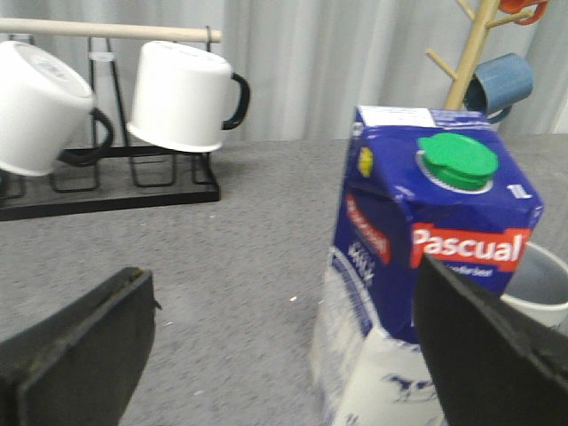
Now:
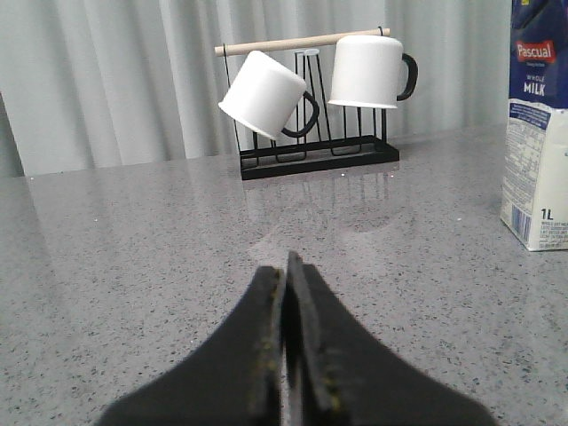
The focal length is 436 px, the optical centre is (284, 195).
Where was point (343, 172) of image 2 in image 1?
[146, 218]
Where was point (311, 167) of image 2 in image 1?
[102, 206]
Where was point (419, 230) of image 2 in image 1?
[207, 385]
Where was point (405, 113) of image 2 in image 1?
hidden
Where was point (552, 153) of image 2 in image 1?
[367, 372]
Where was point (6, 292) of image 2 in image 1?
out of view
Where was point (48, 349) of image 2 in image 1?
out of view
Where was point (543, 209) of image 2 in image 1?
[350, 414]
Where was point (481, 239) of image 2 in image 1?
[278, 412]
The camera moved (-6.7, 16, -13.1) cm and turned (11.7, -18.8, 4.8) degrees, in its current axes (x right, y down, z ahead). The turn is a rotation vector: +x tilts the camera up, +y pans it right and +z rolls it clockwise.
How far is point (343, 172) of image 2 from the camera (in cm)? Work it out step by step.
Match in image 1: (146, 218)
Lens distortion: small
Corrected for the turn = (146, 218) rotated by (-11.7, 18.8, -4.8) degrees = (298, 312)
Disparity in y = 312 − 172 = 140 px
Pixels from centre = 312 − 195 = 117 px
Depth = (focal length × move down − pixels from centre × move ahead) ÷ disparity = (436 × 16 − 117 × (-13.1)) ÷ 140 = (6976 − (-1532.7)) ÷ 140 = 8508.7 ÷ 140 = 60.8 cm
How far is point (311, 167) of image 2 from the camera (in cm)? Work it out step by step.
Match in image 1: (102, 206)
Lens distortion: small
Corrected for the turn = (102, 206) rotated by (-11.7, 18.8, -4.8) degrees = (257, 302)
Disparity in y = 302 − 167 = 135 px
Pixels from centre = 302 − 195 = 107 px
Depth = (focal length × move down − pixels from centre × move ahead) ÷ disparity = (436 × 16 − 107 × (-13.1)) ÷ 135 = (6976 − (-1401.7)) ÷ 135 = 8377.7 ÷ 135 = 62.1 cm
